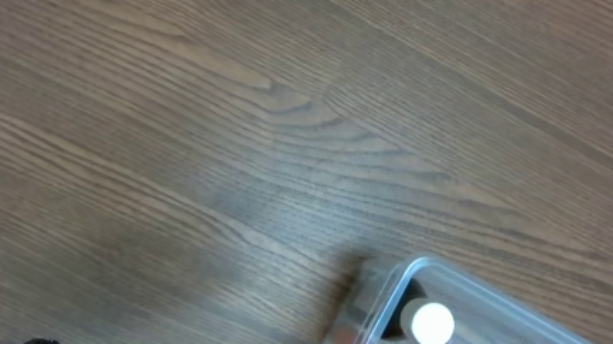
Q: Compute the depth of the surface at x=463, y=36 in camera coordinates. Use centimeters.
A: 45.1
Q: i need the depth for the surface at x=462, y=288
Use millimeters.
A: 432
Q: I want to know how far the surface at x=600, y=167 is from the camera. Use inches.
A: 18.7
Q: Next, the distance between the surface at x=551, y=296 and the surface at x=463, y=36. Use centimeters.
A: 26.5
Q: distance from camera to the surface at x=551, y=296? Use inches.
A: 17.8
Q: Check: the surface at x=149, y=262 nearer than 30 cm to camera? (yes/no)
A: No
